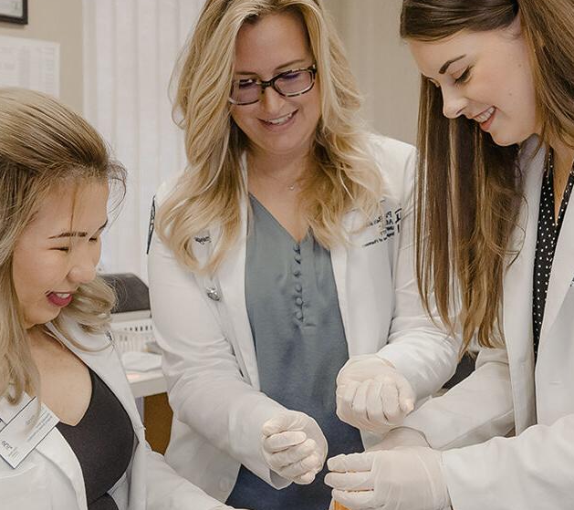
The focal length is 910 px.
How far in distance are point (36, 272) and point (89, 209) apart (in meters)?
0.11

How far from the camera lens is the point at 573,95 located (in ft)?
3.68

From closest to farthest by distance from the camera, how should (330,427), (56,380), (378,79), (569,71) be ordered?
(569,71) → (56,380) → (330,427) → (378,79)

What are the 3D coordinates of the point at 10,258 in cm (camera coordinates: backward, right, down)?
(-116, -35, 0)

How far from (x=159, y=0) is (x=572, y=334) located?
98.0 inches

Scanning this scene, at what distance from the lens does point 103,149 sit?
1.23 m

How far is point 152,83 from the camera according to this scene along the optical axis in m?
3.29

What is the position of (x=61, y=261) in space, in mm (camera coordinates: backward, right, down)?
(-1186, -293, 8)

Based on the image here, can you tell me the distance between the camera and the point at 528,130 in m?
1.18

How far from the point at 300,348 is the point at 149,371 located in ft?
3.52

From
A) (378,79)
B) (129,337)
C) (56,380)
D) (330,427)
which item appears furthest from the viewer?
(378,79)

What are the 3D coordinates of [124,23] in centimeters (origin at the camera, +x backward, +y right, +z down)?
(-319, -57, -81)

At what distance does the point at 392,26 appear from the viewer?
12.9 ft

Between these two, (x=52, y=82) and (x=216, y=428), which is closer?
(x=216, y=428)

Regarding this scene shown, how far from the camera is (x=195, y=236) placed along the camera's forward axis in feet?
5.17

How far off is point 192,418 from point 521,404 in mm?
571

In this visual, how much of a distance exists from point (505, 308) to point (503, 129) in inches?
9.8

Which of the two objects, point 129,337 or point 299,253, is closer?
point 299,253

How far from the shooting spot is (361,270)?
5.11 ft

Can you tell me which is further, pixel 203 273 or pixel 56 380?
pixel 203 273

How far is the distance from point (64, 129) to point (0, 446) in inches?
15.8

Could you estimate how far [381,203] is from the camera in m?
1.61

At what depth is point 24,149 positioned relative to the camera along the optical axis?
112 centimetres
